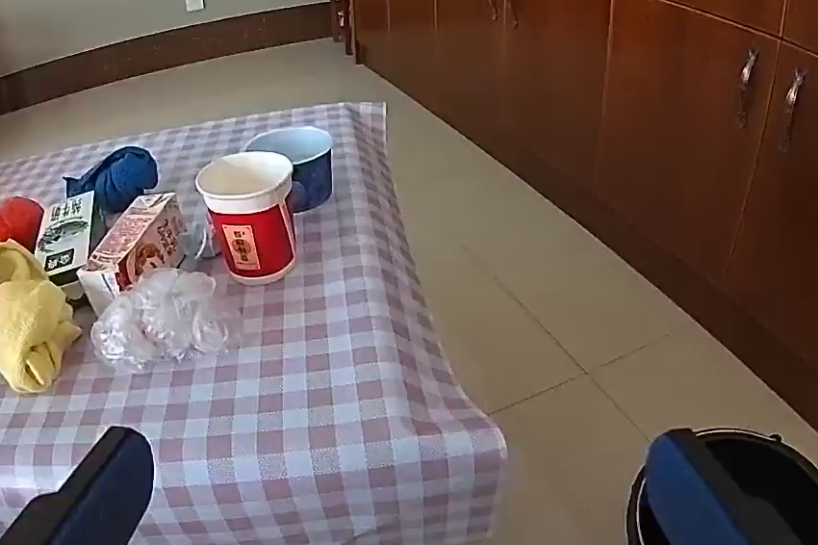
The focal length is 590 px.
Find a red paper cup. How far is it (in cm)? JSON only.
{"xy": [244, 191], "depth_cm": 41.5}
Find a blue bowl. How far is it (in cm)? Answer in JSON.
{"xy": [314, 160], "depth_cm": 48.7}
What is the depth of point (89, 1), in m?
2.312
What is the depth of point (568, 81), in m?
1.195
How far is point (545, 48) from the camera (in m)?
1.237
